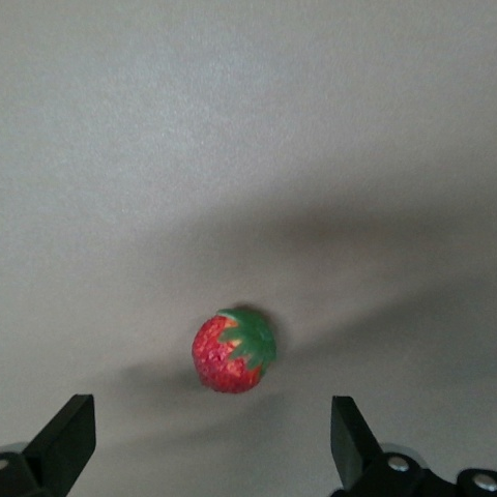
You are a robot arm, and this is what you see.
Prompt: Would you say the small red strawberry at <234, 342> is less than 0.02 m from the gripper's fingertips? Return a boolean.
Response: False

